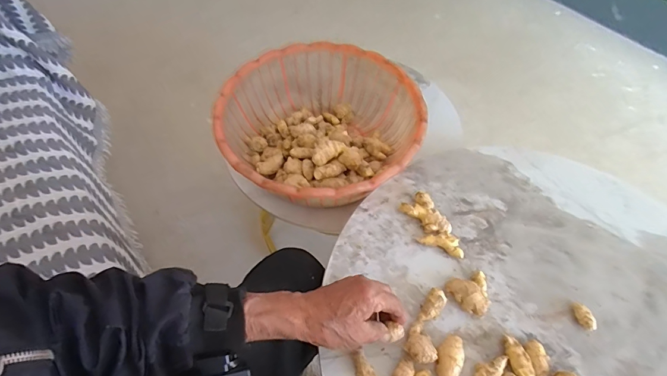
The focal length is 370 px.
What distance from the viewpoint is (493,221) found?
0.567 m

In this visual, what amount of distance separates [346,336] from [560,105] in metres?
1.300

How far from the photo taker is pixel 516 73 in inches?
56.35

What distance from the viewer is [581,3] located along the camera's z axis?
1721 mm

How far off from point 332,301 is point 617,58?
169.1 centimetres

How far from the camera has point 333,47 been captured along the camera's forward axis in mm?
755

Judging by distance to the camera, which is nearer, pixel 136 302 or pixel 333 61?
pixel 136 302

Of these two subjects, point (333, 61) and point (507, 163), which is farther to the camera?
point (333, 61)

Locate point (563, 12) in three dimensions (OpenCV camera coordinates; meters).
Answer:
(1.000, -0.763, 1.644)

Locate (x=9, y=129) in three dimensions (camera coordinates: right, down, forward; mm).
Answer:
(-638, -115, 734)

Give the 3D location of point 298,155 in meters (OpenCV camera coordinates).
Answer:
(-0.062, -0.057, 0.654)

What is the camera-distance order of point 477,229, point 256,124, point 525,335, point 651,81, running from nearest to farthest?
1. point 525,335
2. point 477,229
3. point 256,124
4. point 651,81

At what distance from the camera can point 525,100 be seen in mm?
1348

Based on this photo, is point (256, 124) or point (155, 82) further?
point (155, 82)

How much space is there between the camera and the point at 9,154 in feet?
2.250

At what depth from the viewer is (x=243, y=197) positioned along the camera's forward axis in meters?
1.152

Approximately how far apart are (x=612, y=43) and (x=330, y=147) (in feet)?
5.093

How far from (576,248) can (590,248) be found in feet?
0.064

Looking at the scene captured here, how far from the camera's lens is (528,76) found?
1.419 metres

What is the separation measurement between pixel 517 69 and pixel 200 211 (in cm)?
126.9

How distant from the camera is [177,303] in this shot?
331 mm

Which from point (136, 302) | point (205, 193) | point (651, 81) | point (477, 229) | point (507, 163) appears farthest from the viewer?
point (651, 81)

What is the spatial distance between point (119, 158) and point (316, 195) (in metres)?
0.835
